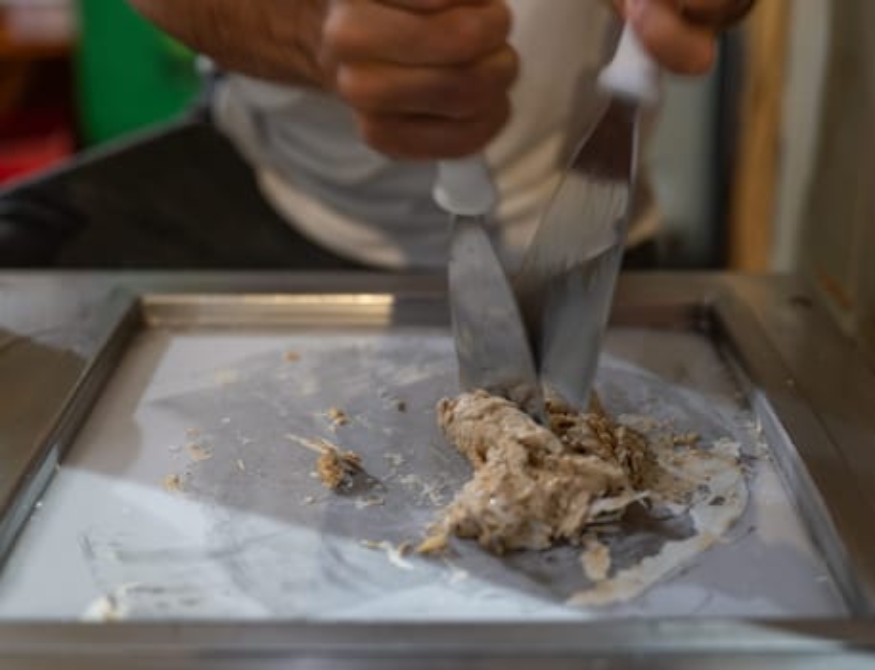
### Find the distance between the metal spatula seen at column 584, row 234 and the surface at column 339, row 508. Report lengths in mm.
185 millimeters.

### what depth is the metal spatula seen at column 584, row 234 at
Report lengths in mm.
890 millimeters.

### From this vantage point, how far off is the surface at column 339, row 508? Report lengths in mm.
854 millimeters.

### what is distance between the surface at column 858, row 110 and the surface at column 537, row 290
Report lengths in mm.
301 millimeters.

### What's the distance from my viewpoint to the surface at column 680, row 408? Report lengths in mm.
951 millimeters.

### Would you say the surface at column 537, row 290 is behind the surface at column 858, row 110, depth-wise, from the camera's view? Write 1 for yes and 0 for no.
0

